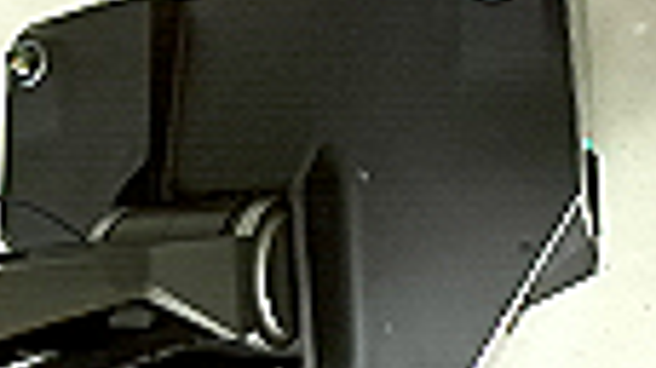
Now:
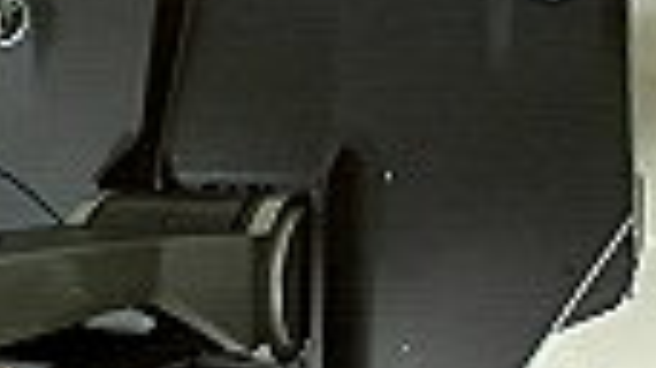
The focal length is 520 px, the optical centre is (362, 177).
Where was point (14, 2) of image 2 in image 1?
[30, 48]
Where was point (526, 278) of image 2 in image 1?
[490, 259]
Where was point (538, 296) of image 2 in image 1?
[501, 274]
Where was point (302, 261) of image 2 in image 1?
[287, 257]
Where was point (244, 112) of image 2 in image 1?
[236, 126]
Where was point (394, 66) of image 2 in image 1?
[359, 74]
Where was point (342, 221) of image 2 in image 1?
[323, 219]
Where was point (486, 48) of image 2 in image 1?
[440, 50]
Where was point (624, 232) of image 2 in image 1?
[577, 210]
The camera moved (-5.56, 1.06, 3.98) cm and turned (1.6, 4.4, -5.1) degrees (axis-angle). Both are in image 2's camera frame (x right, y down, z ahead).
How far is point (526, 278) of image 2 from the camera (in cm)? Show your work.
In image 1: (490, 259)
Lens distortion: small
Corrected for the turn = (490, 259) rotated by (-1.6, -4.4, 5.1) degrees = (441, 282)
Shift in x = 441 − 526 = -85 px
Pixels from centre = 441 − 362 = 79 px
Depth = (focal length × move right − pixels from centre × move ahead) ÷ shift = (520 × (-5.56) − 79 × 3.98) ÷ (-85) = (-2891.2 − 314.42) ÷ (-85) = -3205.62 ÷ (-85) = 37.7 cm
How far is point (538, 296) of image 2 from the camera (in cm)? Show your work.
In image 1: (501, 274)
Lens distortion: small
Corrected for the turn = (501, 274) rotated by (-1.6, -4.4, 5.1) degrees = (450, 297)
Shift in x = 450 − 538 = -88 px
Pixels from centre = 450 − 362 = 88 px
Depth = (focal length × move right − pixels from centre × move ahead) ÷ shift = (520 × (-5.56) − 88 × 3.98) ÷ (-88) = (-2891.2 − 350.24) ÷ (-88) = -3241.44 ÷ (-88) = 36.8 cm
